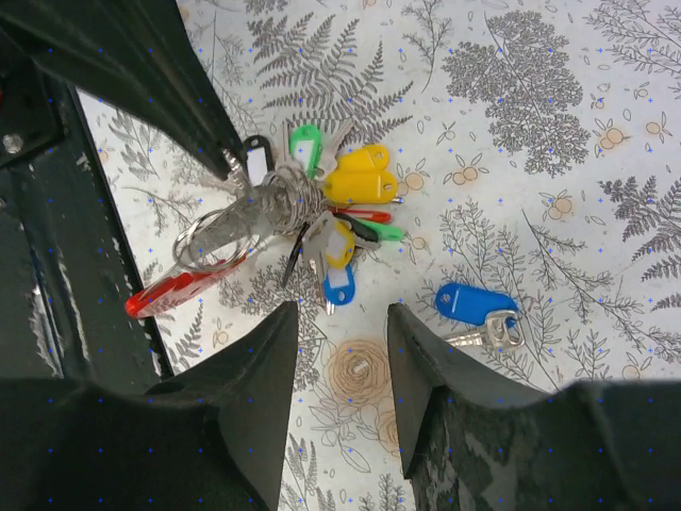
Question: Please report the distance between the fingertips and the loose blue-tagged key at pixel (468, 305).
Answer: Around 12.4 cm.

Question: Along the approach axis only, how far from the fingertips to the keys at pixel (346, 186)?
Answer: Around 13.1 cm.

